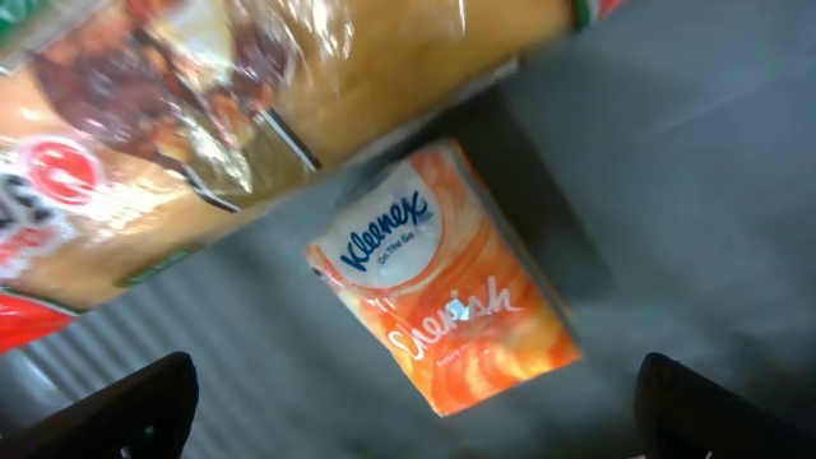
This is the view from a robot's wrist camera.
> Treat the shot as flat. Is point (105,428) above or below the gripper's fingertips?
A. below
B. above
A
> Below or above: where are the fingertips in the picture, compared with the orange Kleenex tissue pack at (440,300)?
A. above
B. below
B
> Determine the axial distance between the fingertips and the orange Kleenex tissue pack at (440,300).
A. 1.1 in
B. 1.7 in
A
